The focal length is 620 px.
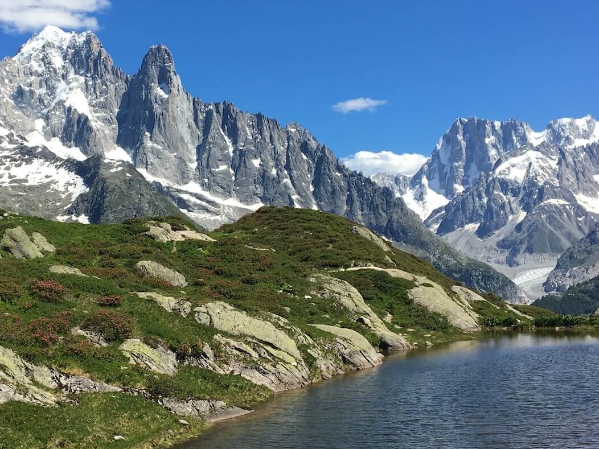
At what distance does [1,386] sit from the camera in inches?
1292

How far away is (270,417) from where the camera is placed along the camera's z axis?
44222 millimetres

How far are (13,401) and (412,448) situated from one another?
2300cm

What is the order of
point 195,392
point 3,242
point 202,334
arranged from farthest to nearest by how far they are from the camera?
1. point 3,242
2. point 202,334
3. point 195,392

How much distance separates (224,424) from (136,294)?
19662 mm

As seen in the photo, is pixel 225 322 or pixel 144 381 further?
pixel 225 322

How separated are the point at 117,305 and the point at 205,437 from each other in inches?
728

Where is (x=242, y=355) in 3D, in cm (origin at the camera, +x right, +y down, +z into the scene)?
(-509, 1165, 5431)

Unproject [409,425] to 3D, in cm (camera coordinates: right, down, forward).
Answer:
(717, 1357, 4292)

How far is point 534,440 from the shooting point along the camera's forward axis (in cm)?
3934

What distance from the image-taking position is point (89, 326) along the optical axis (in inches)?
1796

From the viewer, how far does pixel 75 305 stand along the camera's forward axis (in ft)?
162

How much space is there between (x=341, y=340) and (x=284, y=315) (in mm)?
7055

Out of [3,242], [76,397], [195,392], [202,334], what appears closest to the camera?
[76,397]

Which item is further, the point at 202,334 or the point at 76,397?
the point at 202,334

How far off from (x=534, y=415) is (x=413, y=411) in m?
8.17

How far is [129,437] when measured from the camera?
34.9 meters

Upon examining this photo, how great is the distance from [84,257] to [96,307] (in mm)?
22203

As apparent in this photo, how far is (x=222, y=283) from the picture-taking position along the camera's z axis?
75.7 m

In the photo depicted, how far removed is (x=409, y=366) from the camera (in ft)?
237

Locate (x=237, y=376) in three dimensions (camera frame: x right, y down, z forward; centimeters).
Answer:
(-523, 1274, 5128)

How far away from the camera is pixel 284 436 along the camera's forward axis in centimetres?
3837

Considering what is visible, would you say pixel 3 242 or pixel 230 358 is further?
pixel 3 242
